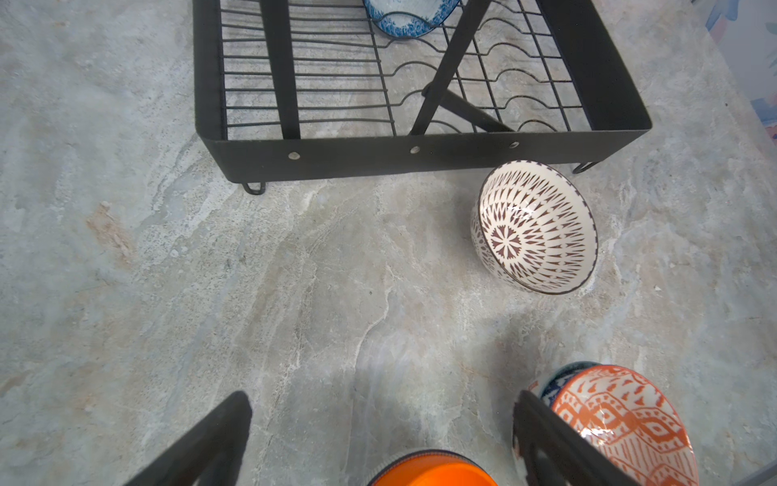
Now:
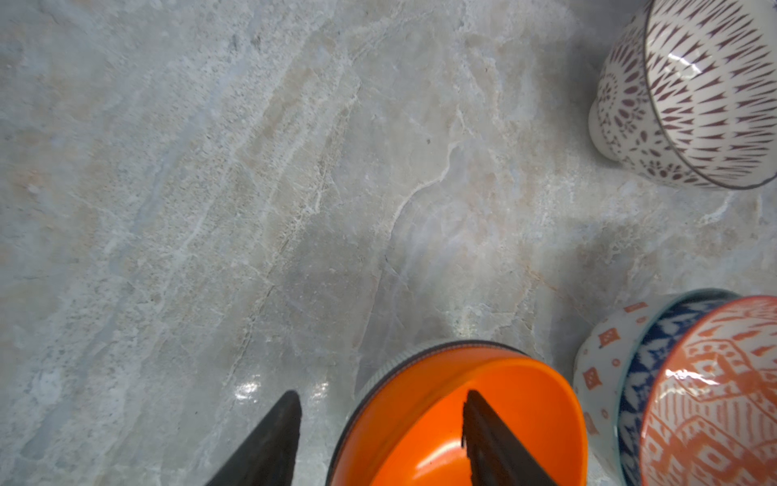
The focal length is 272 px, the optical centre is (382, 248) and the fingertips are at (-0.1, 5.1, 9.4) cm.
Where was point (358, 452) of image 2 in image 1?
out of view
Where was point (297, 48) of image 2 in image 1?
[271, 256]
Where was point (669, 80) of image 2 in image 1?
[520, 214]
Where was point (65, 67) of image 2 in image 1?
[113, 312]
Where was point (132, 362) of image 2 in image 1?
out of view
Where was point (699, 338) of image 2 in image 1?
[590, 394]
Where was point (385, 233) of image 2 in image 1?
[351, 368]
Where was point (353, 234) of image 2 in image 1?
[327, 376]
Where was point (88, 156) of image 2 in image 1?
[129, 371]
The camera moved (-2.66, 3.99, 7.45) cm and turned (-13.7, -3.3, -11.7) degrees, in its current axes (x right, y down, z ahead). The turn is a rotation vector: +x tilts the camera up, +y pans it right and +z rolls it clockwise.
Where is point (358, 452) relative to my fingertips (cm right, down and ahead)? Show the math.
In image 1: out of view, so can't triangulate
Depth ≈ 8.9 cm
Right of the camera ≈ -0.8 cm
Down from the camera ≈ 6.2 cm
Offset = (right, down, depth) - fingertips = (-0.8, 6.2, 8.9) - (-0.1, 5.1, 9.4) = (-0.7, 1.1, -0.5) cm
If I closed now, would that point be between the fingertips? yes
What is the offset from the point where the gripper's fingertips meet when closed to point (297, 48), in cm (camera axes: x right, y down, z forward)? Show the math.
In image 1: (271, 256)
Lens distortion: small, but non-square pixels can throw off triangulation
Depth ≈ 15.6 cm
Right of the camera ≈ -4.9 cm
Down from the camera ≈ -10.7 cm
Offset = (right, down, depth) - fingertips = (-4.9, -10.7, 15.6) - (-0.1, 5.1, 9.4) = (-4.8, -15.8, 6.2) cm
If I closed now, would that point be between the fingertips? no
